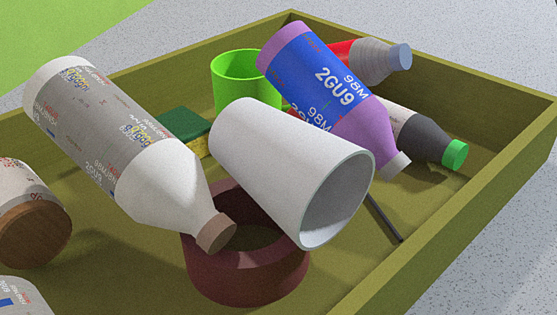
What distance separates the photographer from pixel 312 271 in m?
0.402

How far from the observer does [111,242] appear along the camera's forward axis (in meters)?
0.433

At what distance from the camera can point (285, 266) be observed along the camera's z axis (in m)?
0.360

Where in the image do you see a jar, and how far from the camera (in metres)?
(29, 218), 0.379 metres

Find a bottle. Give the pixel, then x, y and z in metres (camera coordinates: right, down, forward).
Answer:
(329, 94), at (0.045, -0.055, 0.416)

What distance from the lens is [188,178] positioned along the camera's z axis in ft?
1.141

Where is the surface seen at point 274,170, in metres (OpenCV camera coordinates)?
(-0.003, 0.009, 0.330)

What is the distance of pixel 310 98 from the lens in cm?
42.3

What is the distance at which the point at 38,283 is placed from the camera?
39.8 centimetres

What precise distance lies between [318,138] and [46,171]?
340mm

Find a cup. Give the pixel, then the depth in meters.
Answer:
(292, 169), 0.321 meters

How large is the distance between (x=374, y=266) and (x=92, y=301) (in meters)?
0.235

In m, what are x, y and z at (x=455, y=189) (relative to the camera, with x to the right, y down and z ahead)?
(0.182, 0.033, 0.484)

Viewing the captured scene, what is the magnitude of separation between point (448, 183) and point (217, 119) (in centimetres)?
26.1

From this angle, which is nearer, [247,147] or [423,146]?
[247,147]

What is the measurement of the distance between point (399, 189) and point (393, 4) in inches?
22.48

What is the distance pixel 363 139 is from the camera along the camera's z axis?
41.3cm

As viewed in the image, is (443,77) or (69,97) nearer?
(69,97)

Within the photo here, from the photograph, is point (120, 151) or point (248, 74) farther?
point (248, 74)

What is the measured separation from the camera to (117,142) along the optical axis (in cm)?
34.8
